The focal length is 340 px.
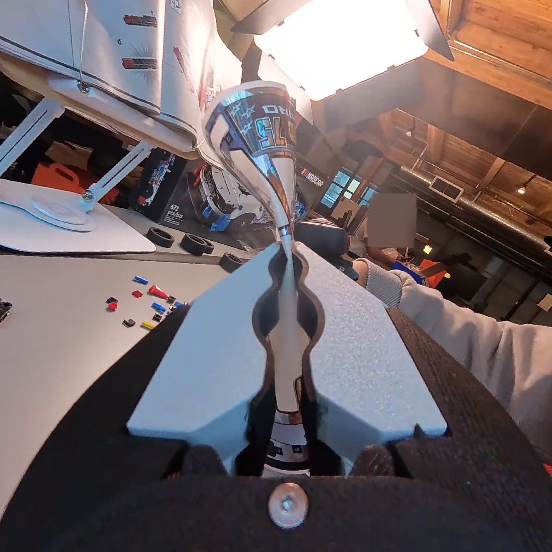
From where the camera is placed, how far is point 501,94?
3490 millimetres

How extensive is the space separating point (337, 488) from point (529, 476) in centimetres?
3.4

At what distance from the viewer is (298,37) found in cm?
62.5

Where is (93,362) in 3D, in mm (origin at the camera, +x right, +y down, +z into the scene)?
(-135, 65, 260)

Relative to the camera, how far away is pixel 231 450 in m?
0.072

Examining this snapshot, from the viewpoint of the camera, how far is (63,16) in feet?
0.925

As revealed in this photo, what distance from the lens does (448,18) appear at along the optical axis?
3289 mm

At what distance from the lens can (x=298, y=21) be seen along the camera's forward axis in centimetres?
59.2

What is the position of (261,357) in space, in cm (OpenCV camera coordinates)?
(-0.3, 1.9, 8.0)

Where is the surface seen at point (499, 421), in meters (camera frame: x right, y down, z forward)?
(0.045, 0.029, 0.064)

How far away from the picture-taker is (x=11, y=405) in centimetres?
19.9

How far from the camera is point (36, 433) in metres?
0.192

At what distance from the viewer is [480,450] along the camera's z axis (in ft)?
0.195

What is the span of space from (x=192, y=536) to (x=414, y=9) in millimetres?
712
